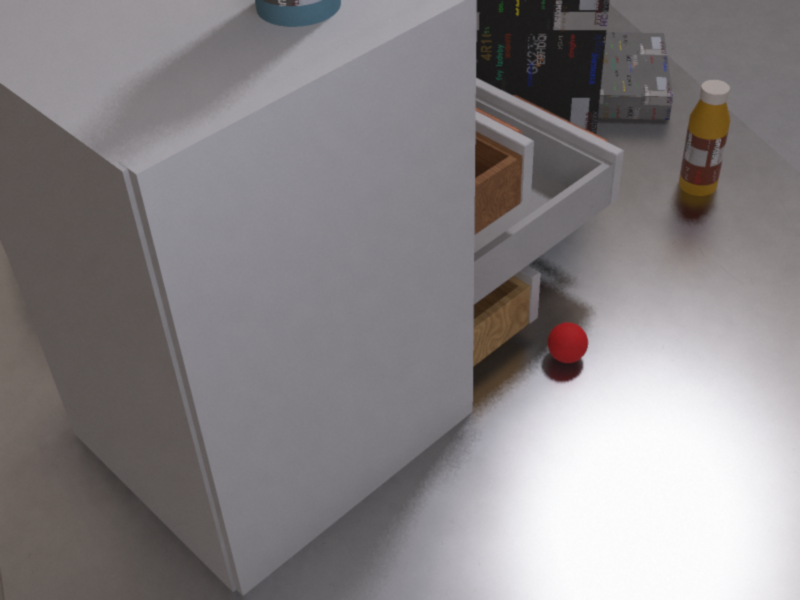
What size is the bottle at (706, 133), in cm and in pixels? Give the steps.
Physical size ≈ 13.7 cm
Edge pixels: (696, 195), (716, 80)
Size in pixels = √((716 - 696)² + (195 - 80)²) = 117 px
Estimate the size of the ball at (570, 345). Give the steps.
Physical size ≈ 3.9 cm
Edge pixels: (553, 328), (581, 356)
Size in pixels = √((581 - 553)² + (356 - 328)²) = 40 px
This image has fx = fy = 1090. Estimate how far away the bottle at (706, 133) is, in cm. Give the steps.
Distance from the camera = focal length × physical size / size in pixels = 1090 × 13.7 / 117 = 127.6 cm
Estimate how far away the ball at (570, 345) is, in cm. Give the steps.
Distance from the camera = focal length × physical size / size in pixels = 1090 × 3.9 / 40 = 106.3 cm
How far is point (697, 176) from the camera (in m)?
1.250
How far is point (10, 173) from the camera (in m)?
0.768
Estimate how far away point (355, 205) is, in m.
0.762
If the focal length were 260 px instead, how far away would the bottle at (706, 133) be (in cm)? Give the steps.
Distance from the camera = focal length × physical size / size in pixels = 260 × 13.7 / 117 = 30.4 cm
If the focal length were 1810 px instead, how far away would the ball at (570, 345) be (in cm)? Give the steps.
Distance from the camera = focal length × physical size / size in pixels = 1810 × 3.9 / 40 = 176.5 cm
